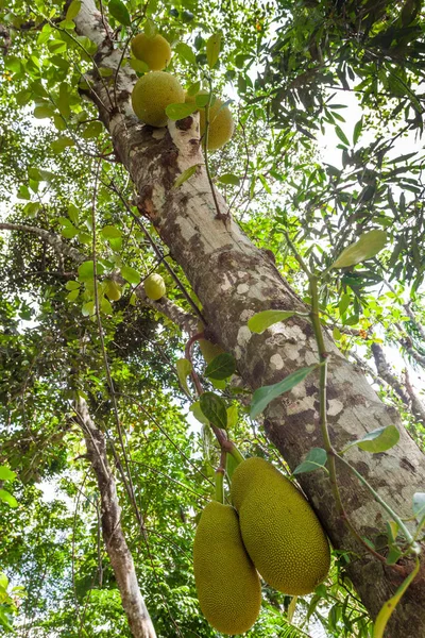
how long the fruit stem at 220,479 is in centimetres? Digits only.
14
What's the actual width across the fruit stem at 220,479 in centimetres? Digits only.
2
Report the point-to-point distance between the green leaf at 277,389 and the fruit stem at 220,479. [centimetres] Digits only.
66
